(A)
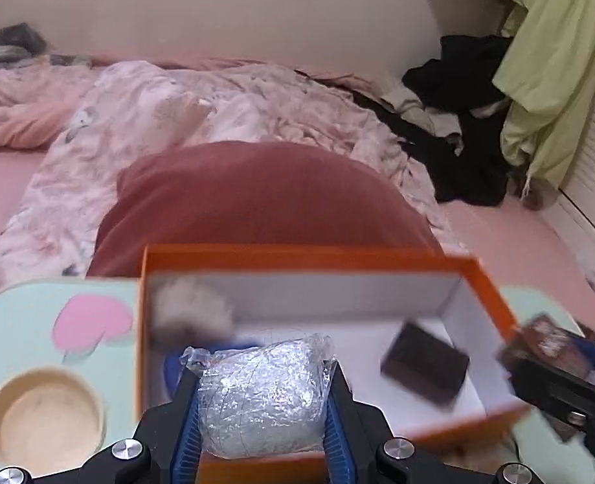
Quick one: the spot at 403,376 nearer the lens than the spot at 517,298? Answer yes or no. Yes.
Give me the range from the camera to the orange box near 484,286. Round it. 11 inches.
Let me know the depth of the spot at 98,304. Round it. 10 inches.
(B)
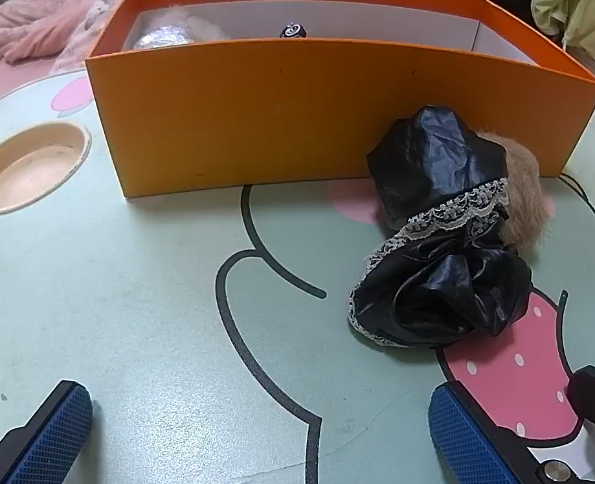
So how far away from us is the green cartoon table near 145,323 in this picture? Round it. 5 inches.
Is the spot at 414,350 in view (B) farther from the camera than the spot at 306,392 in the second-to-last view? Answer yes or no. Yes.
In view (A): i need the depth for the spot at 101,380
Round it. 8 inches.
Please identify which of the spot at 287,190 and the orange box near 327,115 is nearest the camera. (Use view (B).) The orange box near 327,115.
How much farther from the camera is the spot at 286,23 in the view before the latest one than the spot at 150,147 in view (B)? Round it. 42 inches.
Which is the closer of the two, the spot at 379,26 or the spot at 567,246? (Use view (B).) The spot at 567,246.
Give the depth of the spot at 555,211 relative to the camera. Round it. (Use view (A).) 40 inches.
